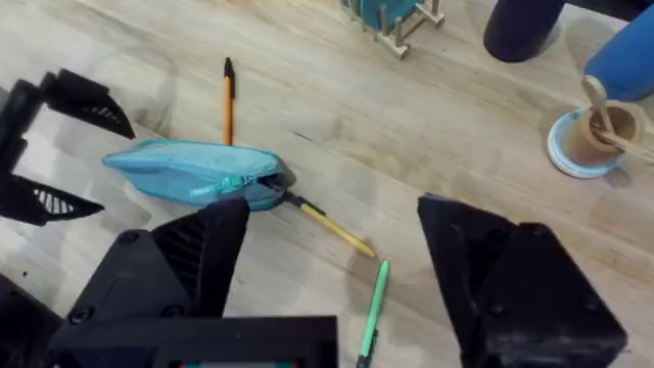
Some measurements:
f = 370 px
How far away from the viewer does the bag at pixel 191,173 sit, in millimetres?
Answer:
437mm.
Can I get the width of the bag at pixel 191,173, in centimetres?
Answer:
8.0cm wide.
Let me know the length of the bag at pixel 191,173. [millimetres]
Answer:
close to 223mm
